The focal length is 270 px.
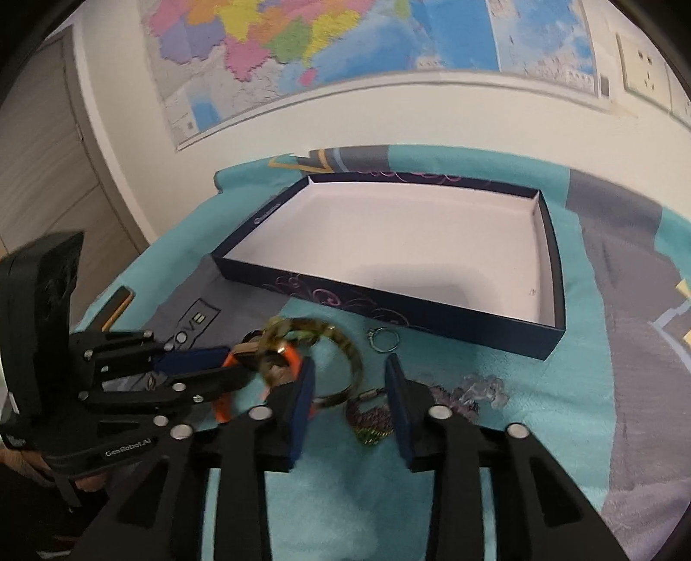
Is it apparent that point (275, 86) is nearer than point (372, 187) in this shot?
No

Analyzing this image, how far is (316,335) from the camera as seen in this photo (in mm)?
175

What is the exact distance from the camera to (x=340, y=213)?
0.29m

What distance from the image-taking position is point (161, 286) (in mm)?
290

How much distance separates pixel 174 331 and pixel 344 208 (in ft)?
0.76

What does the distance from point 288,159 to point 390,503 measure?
1.601 feet

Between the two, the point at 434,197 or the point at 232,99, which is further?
the point at 232,99

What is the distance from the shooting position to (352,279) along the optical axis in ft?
0.70

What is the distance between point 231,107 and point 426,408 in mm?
591

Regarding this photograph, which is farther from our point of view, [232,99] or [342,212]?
[232,99]

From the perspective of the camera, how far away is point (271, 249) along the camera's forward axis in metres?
0.28

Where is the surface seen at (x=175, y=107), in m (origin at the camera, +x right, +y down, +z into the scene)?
(-0.447, -0.498, 0.442)

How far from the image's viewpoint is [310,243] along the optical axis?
0.26 meters

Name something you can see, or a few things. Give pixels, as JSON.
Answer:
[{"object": "beaded bracelet", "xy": [371, 421]}]

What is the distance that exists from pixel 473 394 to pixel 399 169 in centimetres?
31.7

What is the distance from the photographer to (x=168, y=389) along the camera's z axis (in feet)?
0.37

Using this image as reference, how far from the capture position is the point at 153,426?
0.287 feet

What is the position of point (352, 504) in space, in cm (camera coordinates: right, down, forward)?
(0.3, 10.2, 10.2)
